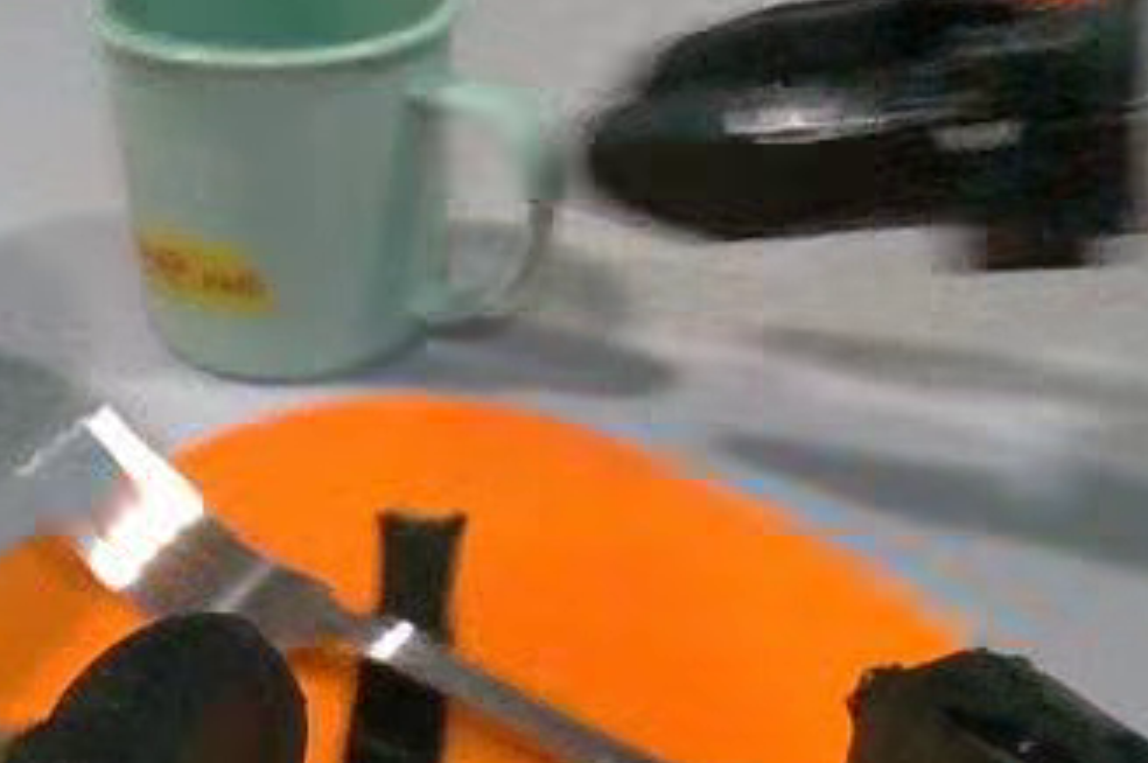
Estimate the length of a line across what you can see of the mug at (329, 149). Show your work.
Actual size ≈ 9.5 cm
Edges: (128, 184), (549, 112)
Apparent size = √((549 − 128)² + (184 − 112)²) = 427 px
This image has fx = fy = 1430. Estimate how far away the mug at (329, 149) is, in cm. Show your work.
Distance = focal length × actual size ÷ apparent size = 1430 × 9.5 ÷ 427 = 31.8 cm
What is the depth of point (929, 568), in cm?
29.4
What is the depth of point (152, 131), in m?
0.308
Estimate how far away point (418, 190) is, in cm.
32.6
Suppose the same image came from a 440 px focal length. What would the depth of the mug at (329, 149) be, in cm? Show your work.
Distance = focal length × actual size ÷ apparent size = 440 × 9.5 ÷ 427 = 9.8 cm
